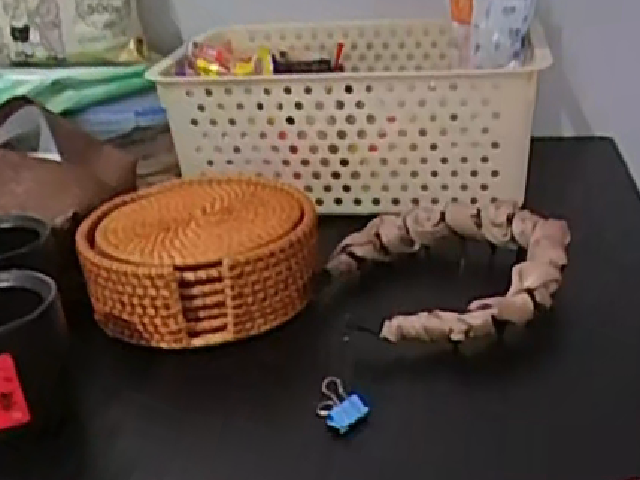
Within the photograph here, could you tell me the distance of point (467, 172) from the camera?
24.09 inches

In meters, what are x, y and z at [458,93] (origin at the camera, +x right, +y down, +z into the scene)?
(0.098, -0.104, 0.586)

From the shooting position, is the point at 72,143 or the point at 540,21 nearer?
the point at 72,143

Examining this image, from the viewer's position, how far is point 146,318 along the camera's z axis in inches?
19.00

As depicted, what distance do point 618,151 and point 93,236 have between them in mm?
530

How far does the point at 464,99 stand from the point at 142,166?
0.306 m

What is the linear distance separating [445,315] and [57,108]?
340mm

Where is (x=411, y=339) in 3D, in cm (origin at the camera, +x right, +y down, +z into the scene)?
(5.2, 5.6, 47.0)

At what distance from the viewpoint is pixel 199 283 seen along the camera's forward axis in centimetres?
47.9

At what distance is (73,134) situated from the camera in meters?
0.618

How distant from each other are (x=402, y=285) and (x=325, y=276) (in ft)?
0.193

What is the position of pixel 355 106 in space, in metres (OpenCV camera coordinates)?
(0.026, -0.097, 0.601)

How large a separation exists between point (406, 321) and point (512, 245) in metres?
0.120

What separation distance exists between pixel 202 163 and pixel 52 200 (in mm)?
133

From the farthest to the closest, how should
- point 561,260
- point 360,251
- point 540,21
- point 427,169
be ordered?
point 540,21, point 427,169, point 360,251, point 561,260

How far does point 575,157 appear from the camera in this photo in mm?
783

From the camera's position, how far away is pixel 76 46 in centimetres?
73.4

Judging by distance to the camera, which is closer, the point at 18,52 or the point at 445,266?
the point at 445,266

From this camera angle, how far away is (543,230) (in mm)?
509

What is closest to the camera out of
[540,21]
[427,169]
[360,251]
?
[360,251]

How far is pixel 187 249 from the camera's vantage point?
0.488 m

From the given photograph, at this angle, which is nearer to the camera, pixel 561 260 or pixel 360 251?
pixel 561 260

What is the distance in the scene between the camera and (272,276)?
488 mm
